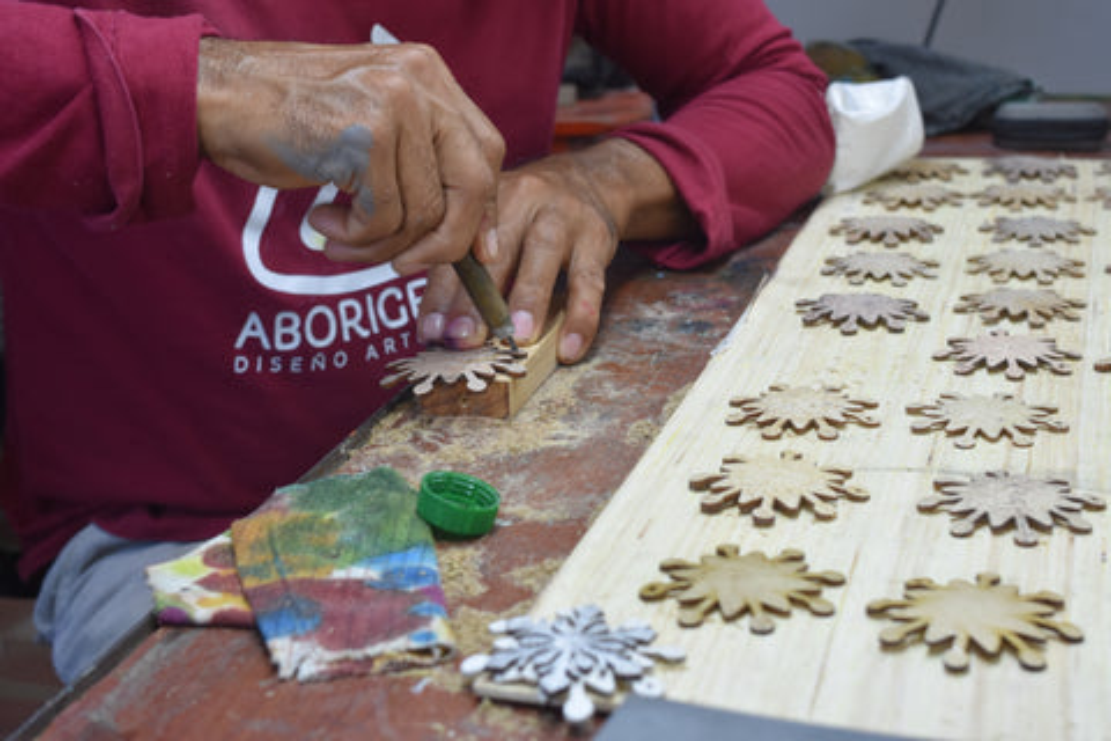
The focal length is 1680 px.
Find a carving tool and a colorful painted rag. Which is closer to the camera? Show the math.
Carving tool: at (487, 299), depth: about 88.9 cm
Colorful painted rag: at (322, 580), depth: about 68.6 cm
Compare the depths: 68.6 < 88.9
Closer to the camera: colorful painted rag
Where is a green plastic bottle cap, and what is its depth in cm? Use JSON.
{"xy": [457, 503], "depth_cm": 74.0}
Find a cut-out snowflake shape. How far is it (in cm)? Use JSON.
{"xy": [572, 658], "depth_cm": 62.9}
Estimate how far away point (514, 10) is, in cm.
116.2
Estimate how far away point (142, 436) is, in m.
1.065
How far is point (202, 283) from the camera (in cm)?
104.9
